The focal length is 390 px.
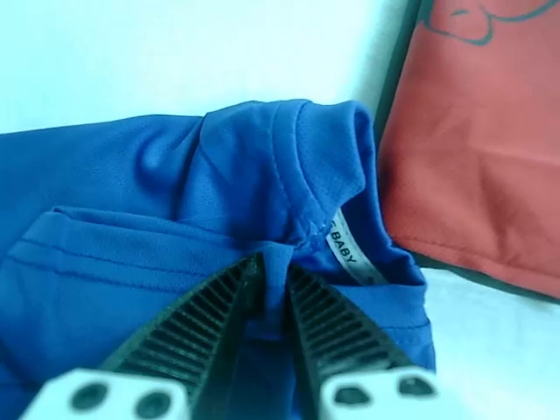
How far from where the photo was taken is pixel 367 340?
0.294 ft

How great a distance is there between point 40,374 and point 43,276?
29 millimetres

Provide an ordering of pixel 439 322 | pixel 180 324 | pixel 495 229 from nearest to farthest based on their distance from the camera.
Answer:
1. pixel 180 324
2. pixel 495 229
3. pixel 439 322

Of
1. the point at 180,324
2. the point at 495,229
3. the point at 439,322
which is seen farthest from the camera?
the point at 439,322

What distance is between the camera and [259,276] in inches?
4.81

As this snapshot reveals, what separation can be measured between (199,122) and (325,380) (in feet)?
0.328

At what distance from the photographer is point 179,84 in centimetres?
16.6

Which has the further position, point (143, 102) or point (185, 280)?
point (143, 102)

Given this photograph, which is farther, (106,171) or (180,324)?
(106,171)

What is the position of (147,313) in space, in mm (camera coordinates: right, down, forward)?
(-45, 33, 125)

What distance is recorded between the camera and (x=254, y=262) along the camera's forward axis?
123 millimetres

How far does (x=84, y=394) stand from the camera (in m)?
0.072

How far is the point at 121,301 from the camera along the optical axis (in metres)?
0.125

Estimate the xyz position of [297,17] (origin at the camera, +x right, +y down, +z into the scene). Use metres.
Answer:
(0.004, -0.086, 0.178)

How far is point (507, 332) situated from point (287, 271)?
96mm

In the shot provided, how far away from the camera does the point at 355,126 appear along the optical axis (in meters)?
0.130

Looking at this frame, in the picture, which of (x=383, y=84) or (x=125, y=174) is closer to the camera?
(x=125, y=174)

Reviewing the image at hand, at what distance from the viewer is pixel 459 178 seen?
4.90 inches

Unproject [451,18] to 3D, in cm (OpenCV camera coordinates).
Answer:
(6.1, -7.1, 14.8)

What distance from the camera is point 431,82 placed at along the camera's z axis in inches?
5.46

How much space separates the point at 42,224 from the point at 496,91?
0.159 meters

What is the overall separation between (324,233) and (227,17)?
11.0 cm

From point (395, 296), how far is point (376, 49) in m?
0.113
